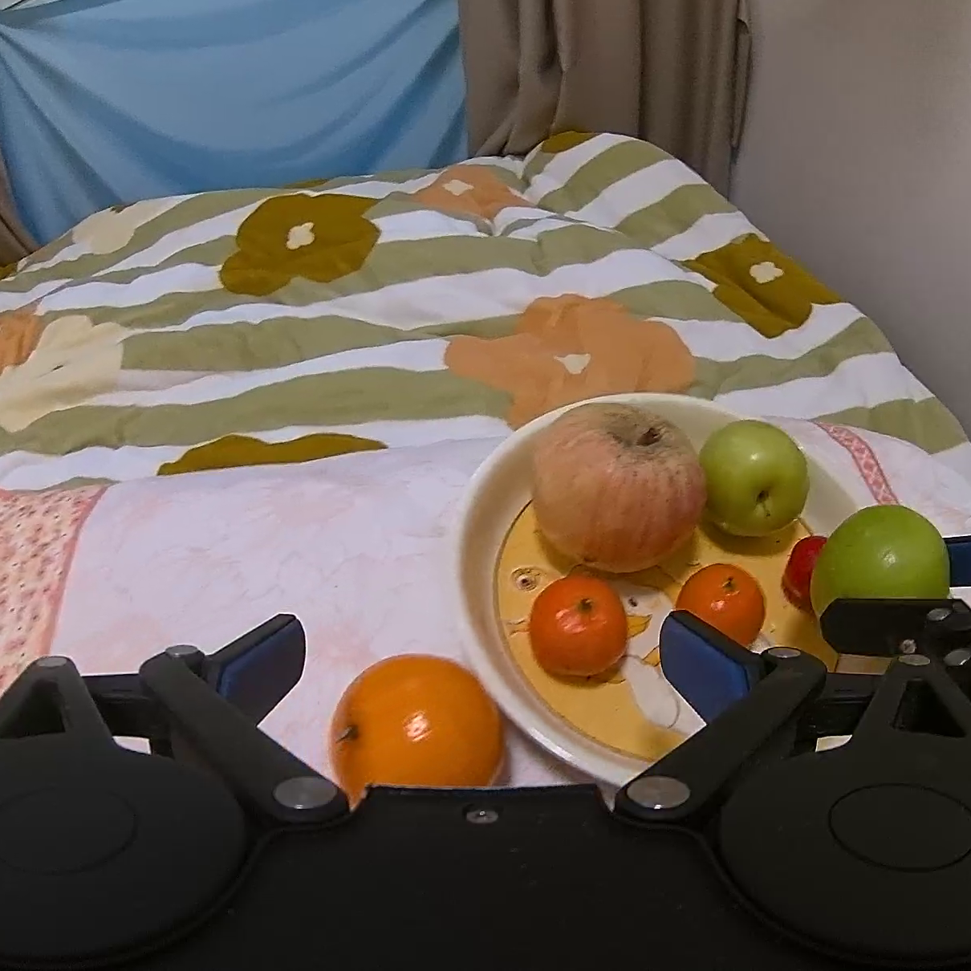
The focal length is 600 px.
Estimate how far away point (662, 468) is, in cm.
21.6
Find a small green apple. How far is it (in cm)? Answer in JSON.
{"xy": [754, 478], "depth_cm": 24.0}
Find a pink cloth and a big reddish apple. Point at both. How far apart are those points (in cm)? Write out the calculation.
Pink cloth: at (213, 538), depth ≈ 28.1 cm
Big reddish apple: at (618, 486), depth ≈ 21.4 cm
Gap in the image plane ≈ 18.7 cm
Depth gap = 28.1 - 21.4 = 6.7 cm
Distance = √(gap in the image plane² + depth gap²) = √(18.7² + 6.7²) = 19.9 cm
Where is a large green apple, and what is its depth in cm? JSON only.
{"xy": [880, 554], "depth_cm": 16.0}
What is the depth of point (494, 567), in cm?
25.8
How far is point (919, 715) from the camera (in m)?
0.078
